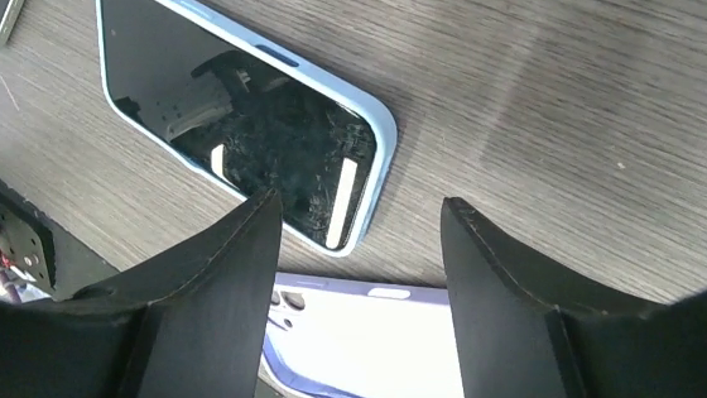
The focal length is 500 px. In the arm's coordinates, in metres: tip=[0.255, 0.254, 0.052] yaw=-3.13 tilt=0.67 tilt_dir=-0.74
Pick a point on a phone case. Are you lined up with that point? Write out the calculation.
Phone case: pixel (177, 1)
Spot straight below the gripper: (414, 158)
Gap right in the picture ≈ -0.100 m
Gap up in the picture ≈ 0.049 m
Picture right, in the arm's axes = (cos(yaw), sin(yaw)) = (cos(-3.13), sin(-3.13)) = (-1.000, -0.012)
Picture up, in the arm's axes = (-sin(yaw), cos(yaw)) = (0.012, -1.000)
Move = gap right × picture right + gap up × picture up = -0.100 × (-1.000, -0.012) + 0.049 × (0.012, -1.000) = (0.101, -0.048) m
New position = tip + move = (0.255, 0.254) + (0.101, -0.048) = (0.356, 0.206) m
Length of the move = √(0.101² + (-0.048)²) = 0.112 m
Lined up (within 0.02 m)? 0.112 ≥ 0.02, so no
